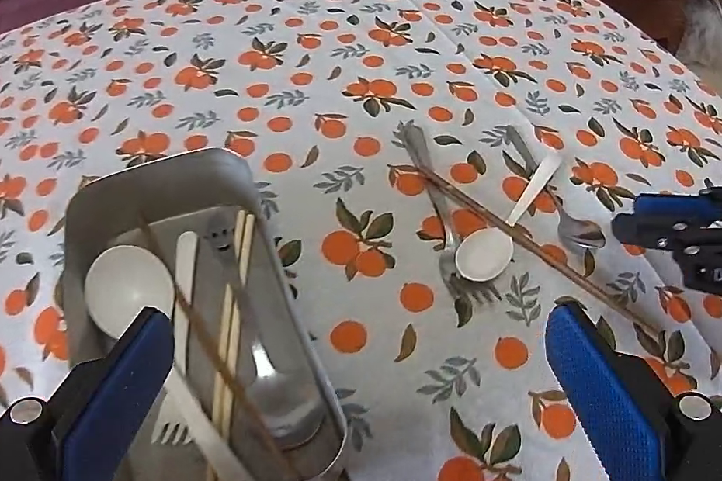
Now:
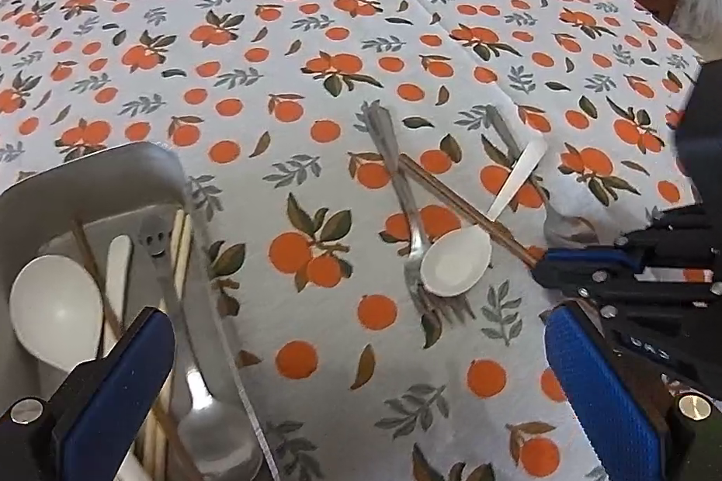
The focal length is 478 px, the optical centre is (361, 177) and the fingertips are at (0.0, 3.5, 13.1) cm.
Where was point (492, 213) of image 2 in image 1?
[513, 217]
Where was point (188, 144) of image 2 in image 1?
[245, 155]
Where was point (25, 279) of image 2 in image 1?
[99, 267]
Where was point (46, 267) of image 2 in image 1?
[120, 256]
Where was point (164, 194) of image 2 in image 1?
[230, 196]
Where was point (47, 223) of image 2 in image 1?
[119, 219]
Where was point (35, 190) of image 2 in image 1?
[108, 190]
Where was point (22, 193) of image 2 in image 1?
[96, 192]
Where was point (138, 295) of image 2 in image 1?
[205, 282]
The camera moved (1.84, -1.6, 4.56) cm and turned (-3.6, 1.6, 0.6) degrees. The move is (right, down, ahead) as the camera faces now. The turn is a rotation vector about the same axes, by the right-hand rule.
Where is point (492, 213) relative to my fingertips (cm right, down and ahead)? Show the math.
Match in image 1: (513, 217)
Lens distortion: small
Without the rotation = (513, 217) rotated by (3.6, -1.6, -0.6) degrees = (498, 185)
Disparity in y = 185 − 213 = -28 px
Pixels from centre = 185 − 177 = 8 px
Depth = (focal length × move down − pixels from centre × move ahead) / disparity = (478 × (-1.6) − 8 × 4.56) / (-28) = (-764.8 − 36.48) / (-28) = -801.28 / (-28) = 28.6 cm
Right of the camera ≈ 8.1 cm
Down from the camera ≈ 2.2 cm
Offset = (right, down, depth) − fingertips = (8.1, 2.2, 28.6) − (0.0, 3.5, 13.1) = (8.1, -1.3, 15.5) cm
Between the fingers? no
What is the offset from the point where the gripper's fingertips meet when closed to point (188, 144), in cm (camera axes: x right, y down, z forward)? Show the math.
Match in image 1: (245, 155)
Lens distortion: too large to triangulate
Depth by eye ≈ 31.9 cm
Right of the camera ≈ -12.1 cm
Down from the camera ≈ -2.3 cm
Offset = (right, down, depth) − fingertips = (-12.1, -2.3, 31.9) − (0.0, 3.5, 13.1) = (-12.1, -5.8, 18.8) cm
Between the fingers? no
